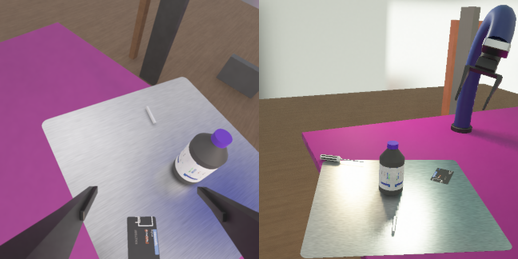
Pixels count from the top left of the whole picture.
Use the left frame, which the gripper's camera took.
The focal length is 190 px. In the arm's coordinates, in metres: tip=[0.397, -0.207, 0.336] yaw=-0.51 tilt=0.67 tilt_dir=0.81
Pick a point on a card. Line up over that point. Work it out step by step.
Card: at (142, 238)
Going straight down, the gripper lands at: (112, 230)
Error right in the picture ≈ 0.053 m
Error up in the picture ≈ -0.009 m
Picture right, in the arm's axes = (cos(yaw), sin(yaw)) = (cos(-0.51), sin(-0.51)) = (0.873, -0.488)
Picture up, in the arm's axes = (-sin(yaw), cos(yaw)) = (0.488, 0.873)
Move = error right · picture right + error up · picture up = 0.053 · (0.873, -0.488) + (-0.009) · (0.488, 0.873) = (0.042, -0.034) m
New position = tip + move = (0.397, -0.207) + (0.042, -0.034) = (0.439, -0.241) m
Distance to move = √(0.042² + (-0.034)²) = 0.054 m
Lined up before moving (within 0.02 m)? 0.054 ≥ 0.02, so no
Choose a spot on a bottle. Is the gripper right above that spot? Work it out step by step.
Bottle: at (202, 156)
Going straight down, the gripper lands at: (112, 230)
Error right in the picture ≈ 0.137 m
Error up in the picture ≈ 0.106 m
Picture right, in the arm's axes = (cos(yaw), sin(yaw)) = (cos(-0.51), sin(-0.51)) = (0.873, -0.488)
Picture up, in the arm's axes = (-sin(yaw), cos(yaw)) = (0.488, 0.873)
Move = error right · picture right + error up · picture up = 0.137 · (0.873, -0.488) + 0.106 · (0.488, 0.873) = (0.171, 0.026) m
New position = tip + move = (0.397, -0.207) + (0.171, 0.026) = (0.568, -0.181) m
Distance to move = √(0.171² + 0.026²) = 0.173 m
Lined up (within 0.02 m)? 0.173 ≥ 0.02, so no
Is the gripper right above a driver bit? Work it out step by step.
Driver bit: at (151, 114)
Going straight down, the gripper lands at: (112, 230)
Error right in the picture ≈ 0.080 m
Error up in the picture ≈ 0.262 m
Picture right, in the arm's axes = (cos(yaw), sin(yaw)) = (cos(-0.51), sin(-0.51)) = (0.873, -0.488)
Picture up, in the arm's axes = (-sin(yaw), cos(yaw)) = (0.488, 0.873)
Move = error right · picture right + error up · picture up = 0.080 · (0.873, -0.488) + 0.262 · (0.488, 0.873) = (0.198, 0.190) m
New position = tip + move = (0.397, -0.207) + (0.198, 0.190) = (0.595, -0.017) m
Distance to move = √(0.198² + 0.190²) = 0.274 m
Lined up (within 0.02 m)? 0.274 ≥ 0.02, so no
